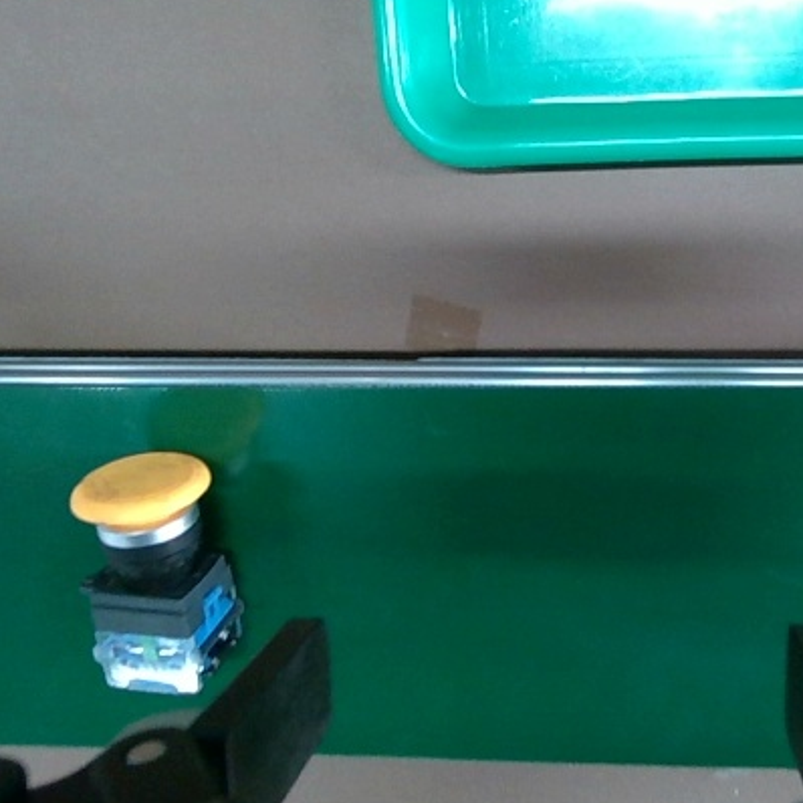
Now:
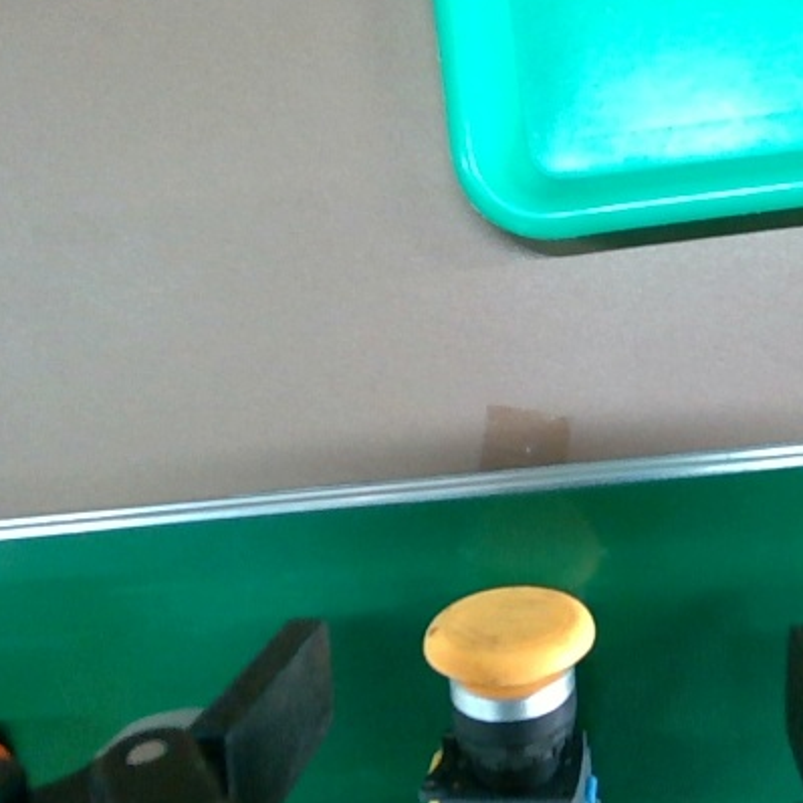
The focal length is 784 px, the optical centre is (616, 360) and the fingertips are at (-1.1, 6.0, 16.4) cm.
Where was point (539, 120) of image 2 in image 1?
[463, 46]
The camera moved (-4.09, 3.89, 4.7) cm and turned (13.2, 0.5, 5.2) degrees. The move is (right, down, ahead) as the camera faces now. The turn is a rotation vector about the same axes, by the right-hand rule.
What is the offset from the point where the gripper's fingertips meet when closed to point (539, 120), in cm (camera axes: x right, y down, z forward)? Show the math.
Match in image 1: (463, 46)
Lens distortion: small
With the camera's turn undone = (463, 46) rotated by (-13.2, -0.5, -5.2) degrees = (447, 255)
Parallax in y = 255 - 120 = 135 px
Pixels from centre = 255 - 360 = -105 px
Depth = (focal length * move down - pixels from centre * move ahead) / parallax = (784 * 3.89 - (-105) * 4.7) / 135 = (3049.76 - (-493.5)) / 135 = 3543.26 / 135 = 26.2 cm
Right of the camera = (x - centre x) * depth / focal length = (539 - 616) * 26.2 / 784 = -2.6 cm
Down from the camera = (y - centre y) * depth / focal length = (120 - 360) * 26.2 / 784 = -8.0 cm
Offset = (right, down, depth) - fingertips = (-2.6, -8.0, 26.2) - (-1.1, 6.0, 16.4) = (-1.5, -14.0, 9.8) cm
Between the fingers? no
